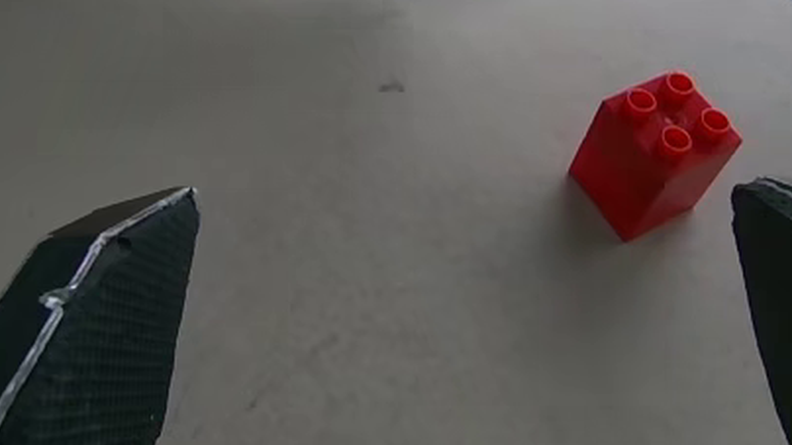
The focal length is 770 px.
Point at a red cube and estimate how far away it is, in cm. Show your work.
Position in the image: (655, 148)
Edges: (592, 198), (710, 104)
Size in the image = √((710 - 592)² + (198 - 104)²) = 151 px
Physical size ≈ 4.5 cm
Depth = focal length × physical size / size in the image = 770 × 4.5 / 151 = 22.9 cm
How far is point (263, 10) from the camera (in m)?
0.28
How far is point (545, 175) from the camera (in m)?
0.25
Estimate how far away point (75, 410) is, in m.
0.07
